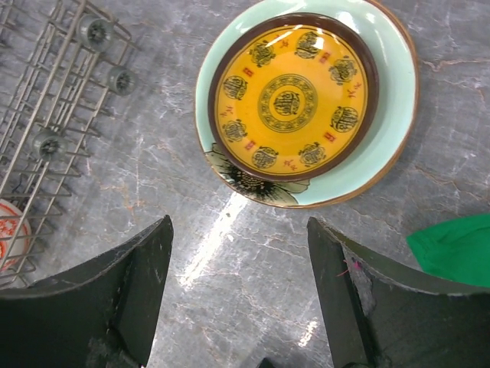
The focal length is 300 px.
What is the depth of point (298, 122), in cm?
27.0
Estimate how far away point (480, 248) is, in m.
0.20
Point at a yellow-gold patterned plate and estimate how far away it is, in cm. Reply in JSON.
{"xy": [293, 100], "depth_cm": 27.3}
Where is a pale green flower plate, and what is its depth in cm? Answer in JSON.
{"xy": [388, 41], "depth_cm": 24.2}
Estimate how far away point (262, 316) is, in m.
0.30
